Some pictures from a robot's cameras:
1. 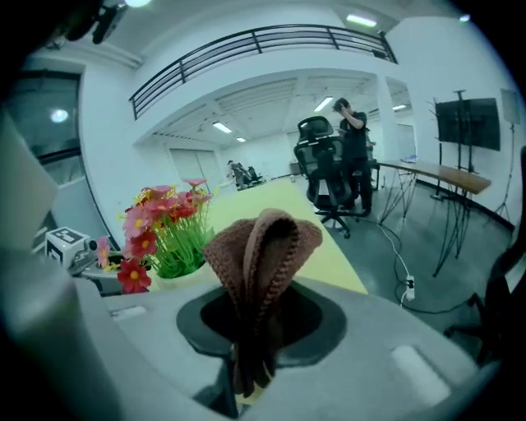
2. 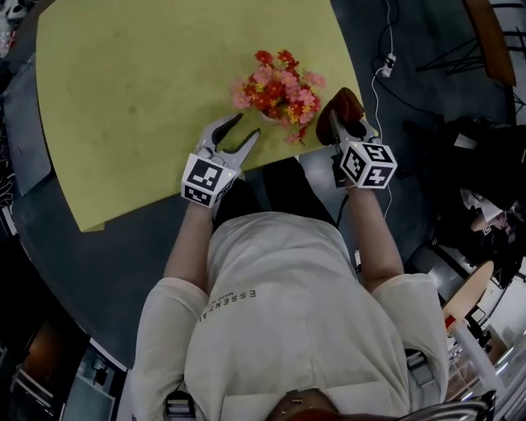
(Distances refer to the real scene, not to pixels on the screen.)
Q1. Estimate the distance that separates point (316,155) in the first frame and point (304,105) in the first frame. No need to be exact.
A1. Best guess: 3.9 m.

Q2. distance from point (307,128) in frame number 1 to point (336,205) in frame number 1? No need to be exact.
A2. Somewhere around 0.7 m.

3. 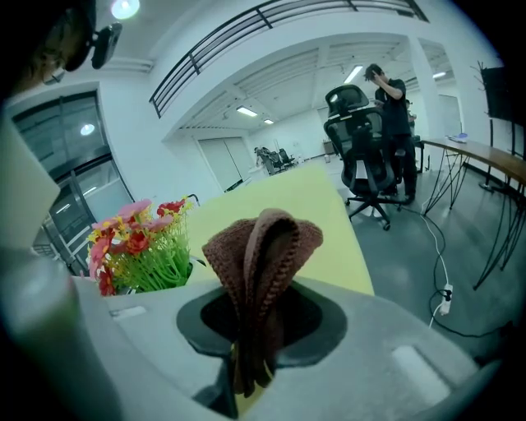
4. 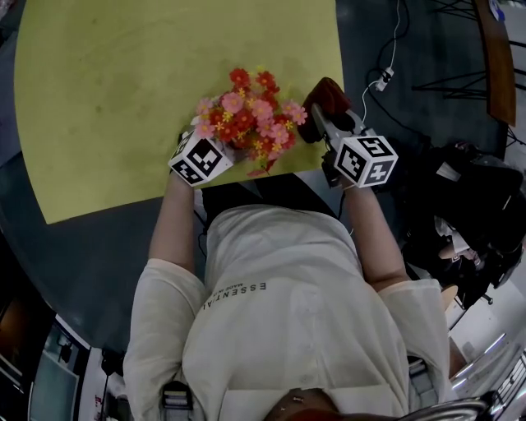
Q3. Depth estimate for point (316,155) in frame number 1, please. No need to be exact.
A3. Maybe 1.0 m.

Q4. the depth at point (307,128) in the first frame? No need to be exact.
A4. Looks like 0.9 m.

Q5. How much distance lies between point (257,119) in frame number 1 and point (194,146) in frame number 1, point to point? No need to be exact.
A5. I'd say 2.7 m.

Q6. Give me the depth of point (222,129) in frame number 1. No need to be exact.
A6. About 3.3 m.

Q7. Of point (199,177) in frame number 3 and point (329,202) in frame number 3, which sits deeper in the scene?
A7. Point (199,177) in frame number 3 lies farther out.

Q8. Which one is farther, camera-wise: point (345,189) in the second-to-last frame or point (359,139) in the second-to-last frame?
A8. Point (345,189) in the second-to-last frame is the more distant one.

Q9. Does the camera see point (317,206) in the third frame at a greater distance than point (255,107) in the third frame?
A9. no

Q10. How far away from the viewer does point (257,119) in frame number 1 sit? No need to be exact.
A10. Approximately 4.0 m.

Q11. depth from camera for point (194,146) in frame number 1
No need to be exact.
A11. I'd say 4.3 m.

